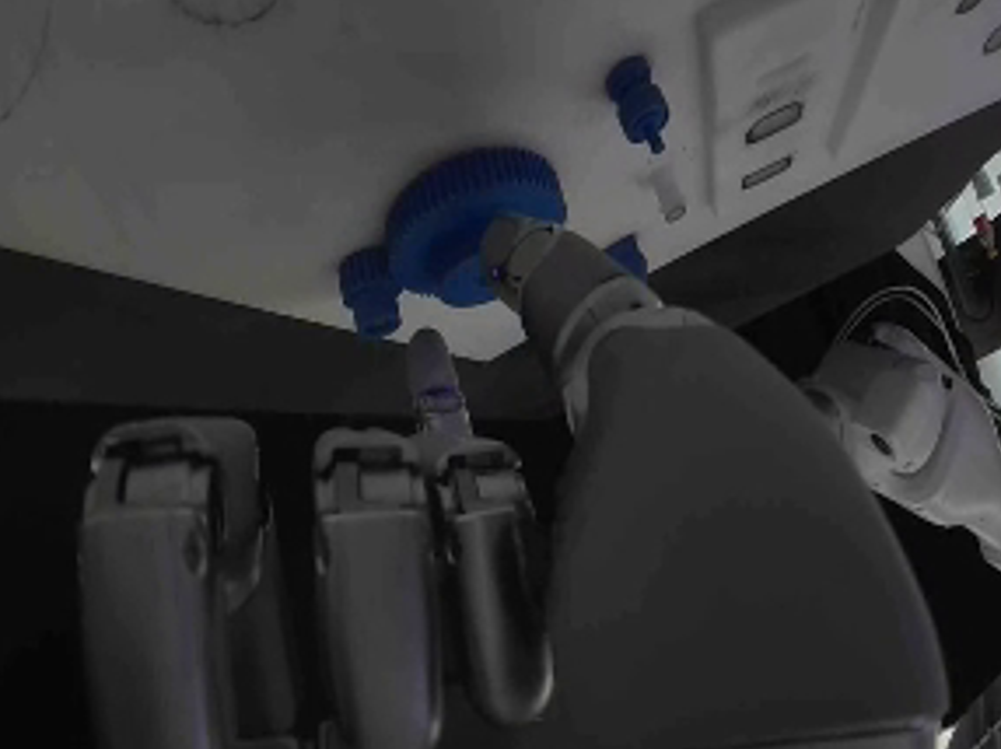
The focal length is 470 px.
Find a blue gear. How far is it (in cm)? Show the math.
Location: (432, 236)
Opposite edges: (406, 287), (531, 155)
Size in the image = √((531 − 406)² + (287 − 155)²) = 182 px
Actual size ≈ 5.4 cm
Distance = focal length × actual size ÷ size in the image = 470 × 5.4 ÷ 182 = 13.9 cm
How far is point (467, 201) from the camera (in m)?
0.131
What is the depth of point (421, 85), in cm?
10.0
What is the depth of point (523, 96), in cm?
11.7
